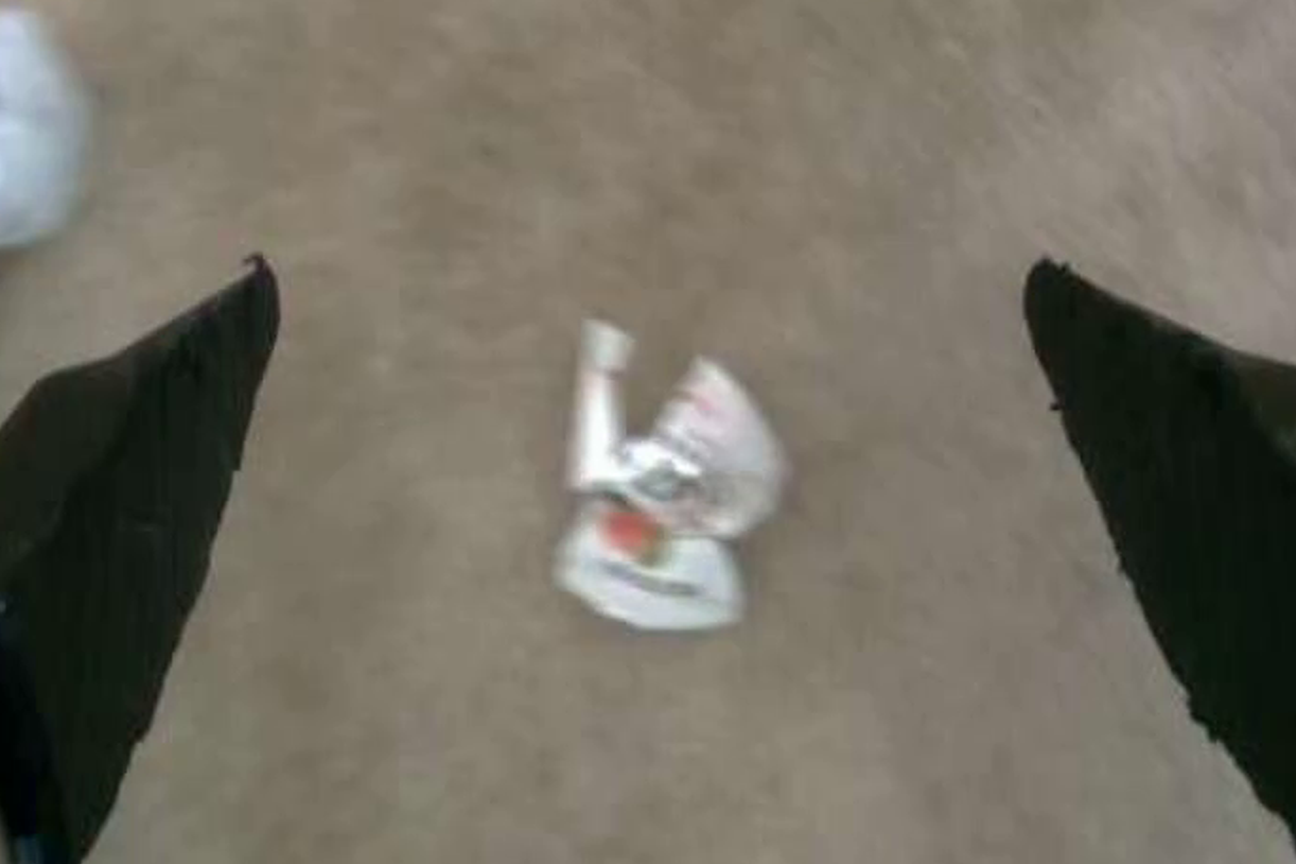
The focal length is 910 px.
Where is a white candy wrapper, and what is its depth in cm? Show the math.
Location: (678, 490)
Edge pixels: (570, 470), (781, 493)
Size in the image = √((781 - 570)² + (493 - 470)²) = 212 px
Physical size ≈ 7.3 cm
Depth = focal length · physical size / size in the image = 910 · 7.3 / 212 = 31.3 cm
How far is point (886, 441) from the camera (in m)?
0.31
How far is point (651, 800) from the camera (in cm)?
30.0
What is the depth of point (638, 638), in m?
0.31
